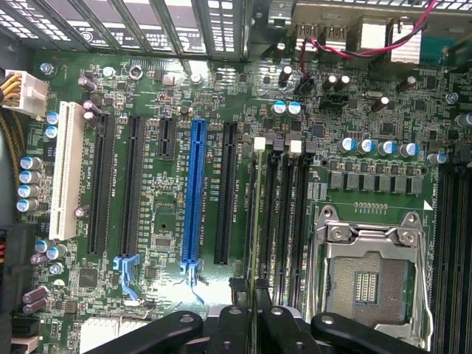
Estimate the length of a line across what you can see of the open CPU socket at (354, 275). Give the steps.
Real span ≈ 7.7 cm
Opposite edges: (307, 271), (425, 281)
Span in the image = sqrt((425 - 307)^2 + (281 - 271)^2) = 118 px
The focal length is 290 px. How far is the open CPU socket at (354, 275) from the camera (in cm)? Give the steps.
Depth = focal length * real span / span in the image = 290 * 7.7 / 118 = 18.9 cm
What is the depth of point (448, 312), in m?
0.19
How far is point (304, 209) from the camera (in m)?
0.19
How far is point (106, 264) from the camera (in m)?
0.19
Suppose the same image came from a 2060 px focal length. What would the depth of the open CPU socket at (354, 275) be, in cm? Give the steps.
Depth = focal length * real span / span in the image = 2060 * 7.7 / 118 = 134.4 cm
